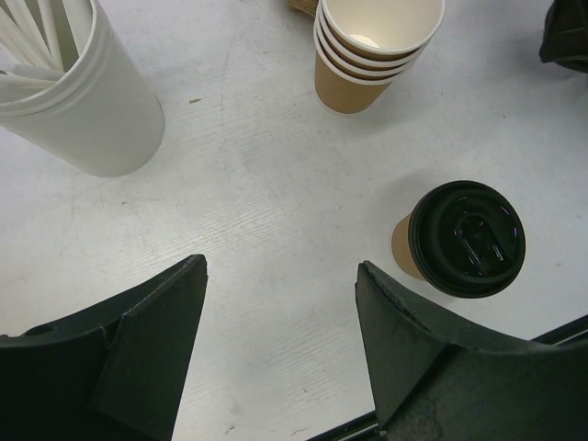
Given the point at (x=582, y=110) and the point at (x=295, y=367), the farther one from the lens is the point at (x=582, y=110).
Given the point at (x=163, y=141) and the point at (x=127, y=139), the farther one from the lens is the point at (x=163, y=141).
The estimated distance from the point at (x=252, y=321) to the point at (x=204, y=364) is 6 centimetres.
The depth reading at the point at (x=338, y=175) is 36 centimetres.
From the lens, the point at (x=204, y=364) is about 33 centimetres away.
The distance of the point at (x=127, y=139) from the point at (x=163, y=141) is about 6 centimetres.
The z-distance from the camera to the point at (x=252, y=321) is 34 centimetres.
